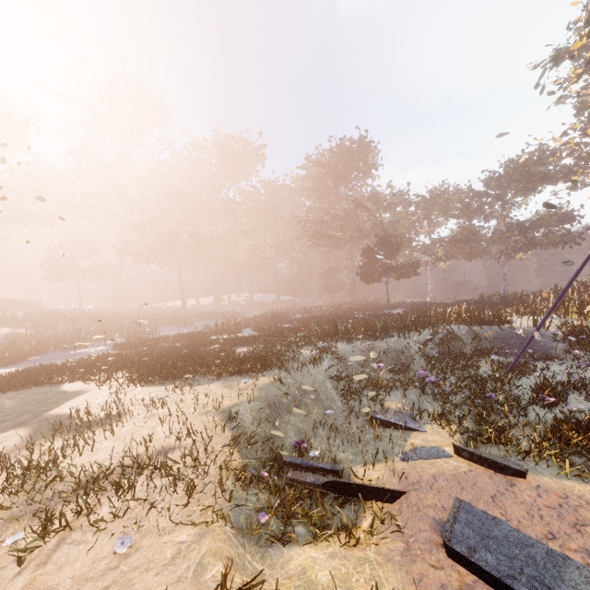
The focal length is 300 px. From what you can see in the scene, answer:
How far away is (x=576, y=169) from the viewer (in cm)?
1502

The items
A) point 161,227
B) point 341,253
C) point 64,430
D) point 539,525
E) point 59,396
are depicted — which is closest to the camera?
point 539,525

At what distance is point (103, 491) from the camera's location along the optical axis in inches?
193

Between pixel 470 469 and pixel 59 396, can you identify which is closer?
pixel 470 469

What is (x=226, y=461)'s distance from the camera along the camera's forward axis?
5402 mm

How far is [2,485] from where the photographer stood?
5.36 meters

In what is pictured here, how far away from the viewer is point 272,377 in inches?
372

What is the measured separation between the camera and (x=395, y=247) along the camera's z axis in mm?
33500

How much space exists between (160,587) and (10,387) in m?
11.9

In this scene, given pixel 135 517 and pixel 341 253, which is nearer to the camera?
pixel 135 517

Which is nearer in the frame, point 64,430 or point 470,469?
point 470,469

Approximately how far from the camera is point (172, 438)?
6188 millimetres

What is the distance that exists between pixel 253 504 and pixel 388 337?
11642 millimetres

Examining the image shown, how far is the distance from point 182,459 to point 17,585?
2.35 meters

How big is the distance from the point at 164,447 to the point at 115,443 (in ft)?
4.20

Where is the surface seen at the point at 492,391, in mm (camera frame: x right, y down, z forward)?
(6033, 2939, 9000)

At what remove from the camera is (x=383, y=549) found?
159 inches

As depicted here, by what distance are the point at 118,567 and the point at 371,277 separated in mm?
32270

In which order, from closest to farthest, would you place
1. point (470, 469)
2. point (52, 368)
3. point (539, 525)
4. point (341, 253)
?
point (539, 525) < point (470, 469) < point (52, 368) < point (341, 253)

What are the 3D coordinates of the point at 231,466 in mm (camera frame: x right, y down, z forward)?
(-1151, 3133, 5375)

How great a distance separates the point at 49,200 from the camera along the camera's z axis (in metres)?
43.6

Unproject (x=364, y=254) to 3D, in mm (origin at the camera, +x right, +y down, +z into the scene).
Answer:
(7897, -4550, 33469)

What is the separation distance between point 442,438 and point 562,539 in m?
2.87
